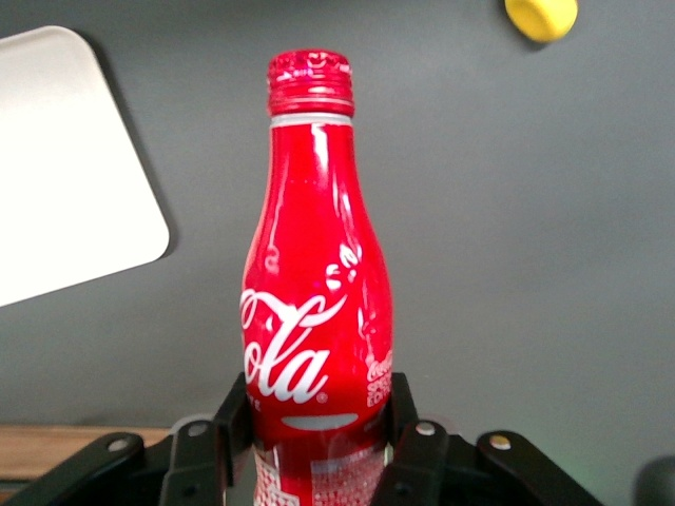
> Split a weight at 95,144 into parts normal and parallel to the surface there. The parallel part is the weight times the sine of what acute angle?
About 3°.
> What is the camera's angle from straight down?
About 15°.
